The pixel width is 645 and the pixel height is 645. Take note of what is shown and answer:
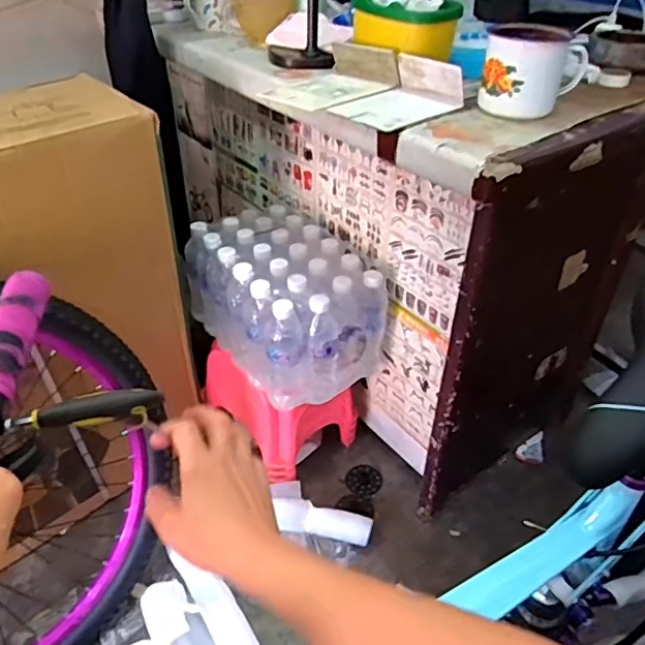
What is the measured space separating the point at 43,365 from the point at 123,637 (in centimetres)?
46.8

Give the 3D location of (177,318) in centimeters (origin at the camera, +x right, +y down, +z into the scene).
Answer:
(-26.5, -0.7, 104.9)

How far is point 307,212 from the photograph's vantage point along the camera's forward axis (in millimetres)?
1179

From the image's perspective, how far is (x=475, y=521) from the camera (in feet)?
3.834

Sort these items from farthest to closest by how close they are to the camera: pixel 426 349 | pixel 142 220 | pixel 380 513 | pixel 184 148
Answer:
pixel 184 148
pixel 380 513
pixel 426 349
pixel 142 220

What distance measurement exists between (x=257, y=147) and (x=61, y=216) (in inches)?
20.49

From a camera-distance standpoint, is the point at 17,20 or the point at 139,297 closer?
the point at 139,297

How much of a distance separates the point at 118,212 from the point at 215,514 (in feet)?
1.952

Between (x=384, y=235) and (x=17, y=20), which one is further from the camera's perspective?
(x=17, y=20)

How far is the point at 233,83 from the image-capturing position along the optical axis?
3.188 ft

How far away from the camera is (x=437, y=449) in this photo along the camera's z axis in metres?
1.020

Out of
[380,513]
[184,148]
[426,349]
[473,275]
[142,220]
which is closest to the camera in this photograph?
[473,275]

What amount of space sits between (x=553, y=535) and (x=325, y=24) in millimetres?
869

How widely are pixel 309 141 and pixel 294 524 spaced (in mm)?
714

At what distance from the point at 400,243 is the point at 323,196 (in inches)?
8.56

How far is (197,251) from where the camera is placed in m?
1.102

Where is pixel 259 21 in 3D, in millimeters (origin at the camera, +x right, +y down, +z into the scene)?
(-110, -529, 1010)

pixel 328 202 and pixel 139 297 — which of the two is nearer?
pixel 139 297

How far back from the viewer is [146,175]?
0.878 metres

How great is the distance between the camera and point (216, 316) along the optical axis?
108.5 centimetres

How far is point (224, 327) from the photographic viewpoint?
1059mm

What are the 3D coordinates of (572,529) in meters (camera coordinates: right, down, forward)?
(0.255, 0.212, 0.588)

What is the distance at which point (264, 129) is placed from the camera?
1.190m
